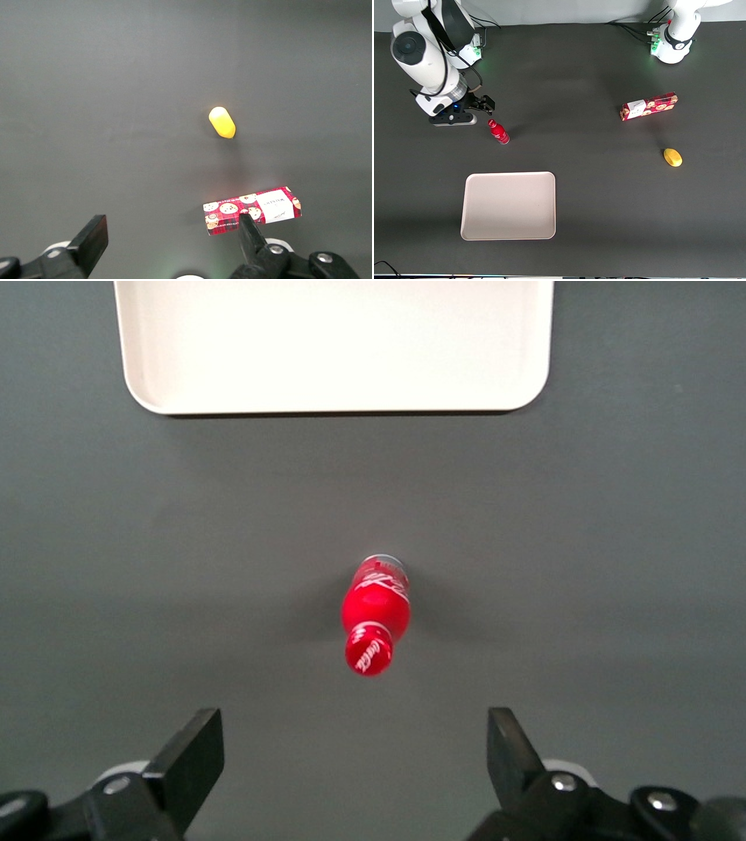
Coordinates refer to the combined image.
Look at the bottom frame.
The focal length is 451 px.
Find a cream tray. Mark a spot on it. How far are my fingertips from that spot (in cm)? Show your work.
Where the fingertips would meet: pixel (349, 715), depth: about 15.5 cm
Cream tray: pixel (335, 345), depth: about 40.5 cm
Ahead = object depth - fingertip depth = 40.5 - 15.5 = 25.0 cm
Right of the fingertips: about -2.9 cm
Down from the fingertips: about -24.9 cm
Total distance = sqrt(ahead^2 + right^2 + down^2) = sqrt(25.0^2 + (-2.9)^2 + (-24.9)^2) = 35.4 cm
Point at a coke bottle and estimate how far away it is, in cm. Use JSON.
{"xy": [375, 614], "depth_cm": 30.7}
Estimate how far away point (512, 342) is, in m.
0.401
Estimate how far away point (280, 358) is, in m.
0.409
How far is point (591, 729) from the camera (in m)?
0.475
